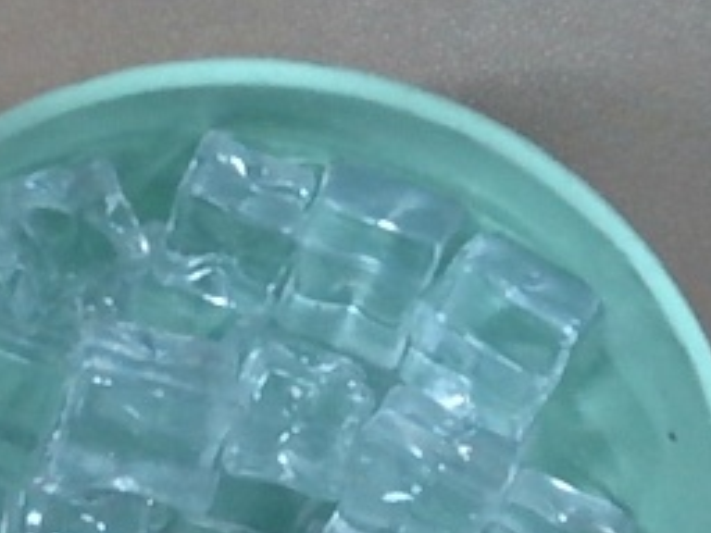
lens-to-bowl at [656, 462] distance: 16 cm
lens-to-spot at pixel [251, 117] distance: 15 cm
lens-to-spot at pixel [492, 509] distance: 16 cm
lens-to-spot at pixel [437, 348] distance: 16 cm
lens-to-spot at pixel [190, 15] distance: 18 cm
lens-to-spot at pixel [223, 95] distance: 14 cm
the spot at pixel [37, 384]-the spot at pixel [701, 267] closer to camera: the spot at pixel [37, 384]
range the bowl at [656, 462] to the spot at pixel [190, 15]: 11 cm
